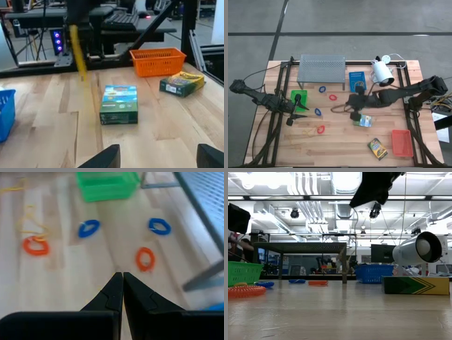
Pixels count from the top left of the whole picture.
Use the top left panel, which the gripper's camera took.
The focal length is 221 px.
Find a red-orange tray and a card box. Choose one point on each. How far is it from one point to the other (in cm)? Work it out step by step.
Red-orange tray: at (158, 60), depth ≈ 63.7 cm
Card box: at (118, 104), depth ≈ 43.7 cm
Difference in the image plane ≈ 16.4 cm
Depth difference = 63.7 − 43.7 = 20.0 cm
Total distance = √(difference in the image plane² + depth difference²) = √(16.4² + 20.0²) = 25.9 cm
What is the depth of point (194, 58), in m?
0.726
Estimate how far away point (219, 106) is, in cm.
48.0
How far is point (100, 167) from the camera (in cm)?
7.8
